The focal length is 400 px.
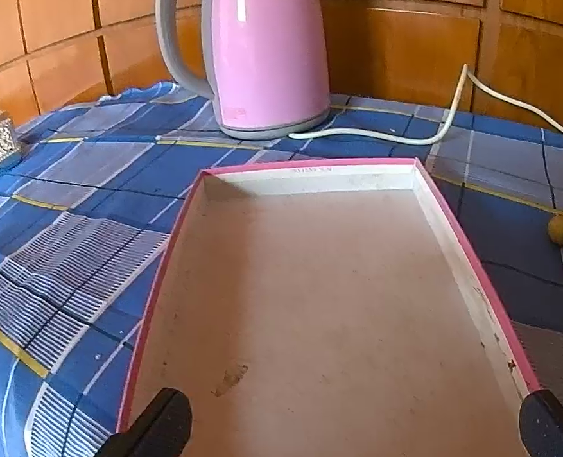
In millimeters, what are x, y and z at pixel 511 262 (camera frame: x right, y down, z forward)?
(168, 23, 255)

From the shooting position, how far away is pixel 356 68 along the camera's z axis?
0.56 metres

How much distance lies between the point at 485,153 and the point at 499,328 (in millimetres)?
287

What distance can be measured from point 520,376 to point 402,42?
0.50m

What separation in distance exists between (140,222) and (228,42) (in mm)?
217

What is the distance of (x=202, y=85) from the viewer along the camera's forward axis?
44.8 centimetres

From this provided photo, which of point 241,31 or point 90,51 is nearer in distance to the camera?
point 241,31

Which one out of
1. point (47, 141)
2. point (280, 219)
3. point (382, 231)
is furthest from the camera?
point (47, 141)

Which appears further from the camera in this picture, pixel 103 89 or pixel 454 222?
pixel 103 89

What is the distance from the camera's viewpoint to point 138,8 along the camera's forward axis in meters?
0.67

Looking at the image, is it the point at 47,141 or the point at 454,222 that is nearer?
the point at 454,222

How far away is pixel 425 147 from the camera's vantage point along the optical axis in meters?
0.41

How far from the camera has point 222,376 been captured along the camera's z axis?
20.0 centimetres

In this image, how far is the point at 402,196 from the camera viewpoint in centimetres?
32.2

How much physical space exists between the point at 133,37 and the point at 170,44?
41.5 centimetres

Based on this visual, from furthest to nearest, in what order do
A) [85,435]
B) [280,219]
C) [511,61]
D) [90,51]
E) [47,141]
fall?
[90,51], [47,141], [511,61], [280,219], [85,435]

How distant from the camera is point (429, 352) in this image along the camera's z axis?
195 millimetres

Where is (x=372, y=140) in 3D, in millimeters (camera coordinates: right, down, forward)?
(98, -100, 427)

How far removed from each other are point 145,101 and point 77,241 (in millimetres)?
442

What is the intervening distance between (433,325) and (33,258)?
351mm

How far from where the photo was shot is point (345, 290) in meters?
0.24

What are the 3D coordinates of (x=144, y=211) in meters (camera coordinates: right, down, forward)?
(-0.132, -0.018, 0.363)

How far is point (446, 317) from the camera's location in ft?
0.70
